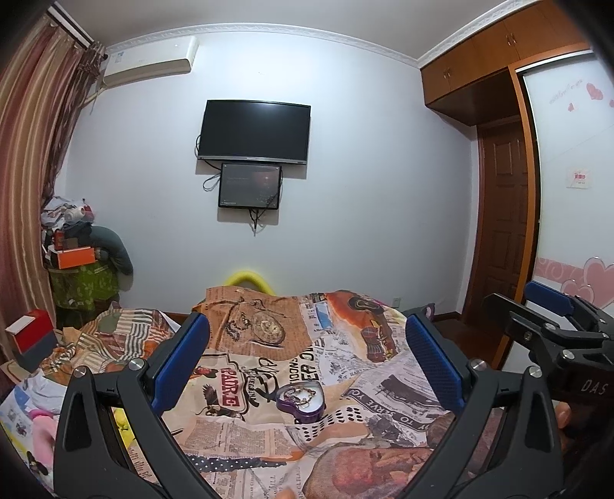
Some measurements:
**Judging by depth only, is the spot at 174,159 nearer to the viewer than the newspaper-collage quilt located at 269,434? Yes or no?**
No

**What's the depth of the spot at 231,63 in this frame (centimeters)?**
About 130.1 centimeters

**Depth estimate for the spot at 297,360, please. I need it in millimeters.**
About 548 millimeters

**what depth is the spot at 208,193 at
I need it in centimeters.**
About 144.5 centimeters

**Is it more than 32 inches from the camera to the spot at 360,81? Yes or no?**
Yes

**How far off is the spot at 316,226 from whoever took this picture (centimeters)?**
About 163.2 centimeters

